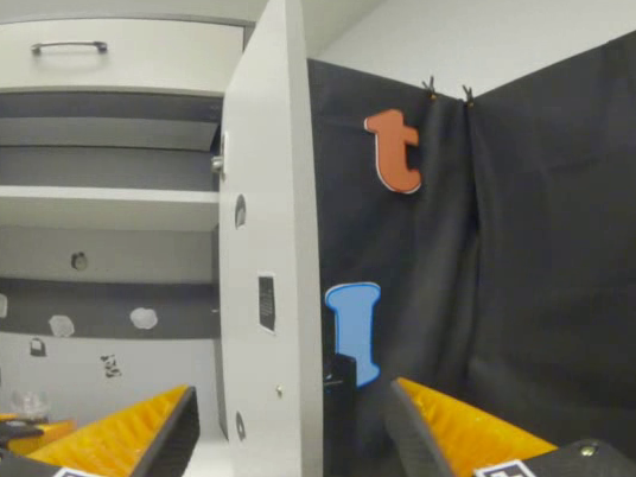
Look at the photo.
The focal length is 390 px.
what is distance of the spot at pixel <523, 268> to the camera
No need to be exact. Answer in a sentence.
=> In camera coordinates, the spot at pixel <523, 268> has a depth of 39in.
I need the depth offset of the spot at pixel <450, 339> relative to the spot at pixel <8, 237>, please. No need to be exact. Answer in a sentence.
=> Measured from the camera, the spot at pixel <450, 339> sits behind the spot at pixel <8, 237> by 21in.
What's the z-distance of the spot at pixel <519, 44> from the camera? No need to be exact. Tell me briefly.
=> The spot at pixel <519, 44> sits 41in from the camera.
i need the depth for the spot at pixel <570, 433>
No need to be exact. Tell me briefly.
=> The spot at pixel <570, 433> sits 29in from the camera.
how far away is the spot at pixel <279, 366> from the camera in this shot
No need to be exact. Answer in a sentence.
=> The range from the camera to the spot at pixel <279, 366> is 10in.
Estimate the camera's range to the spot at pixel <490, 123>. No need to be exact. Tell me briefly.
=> The spot at pixel <490, 123> sits 44in from the camera.
